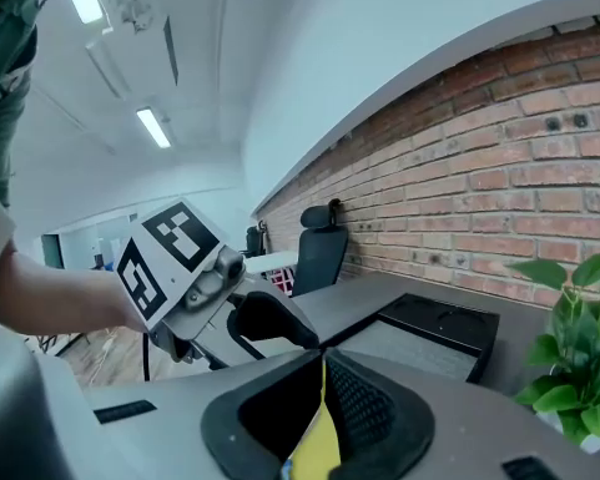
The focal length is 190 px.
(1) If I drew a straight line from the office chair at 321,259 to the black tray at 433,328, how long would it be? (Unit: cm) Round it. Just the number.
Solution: 78
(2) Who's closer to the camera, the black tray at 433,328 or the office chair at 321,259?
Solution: black tray
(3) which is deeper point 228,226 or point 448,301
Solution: point 228,226
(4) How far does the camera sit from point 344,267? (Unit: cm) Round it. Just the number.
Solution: 109
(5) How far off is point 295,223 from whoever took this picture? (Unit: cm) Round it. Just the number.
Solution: 184
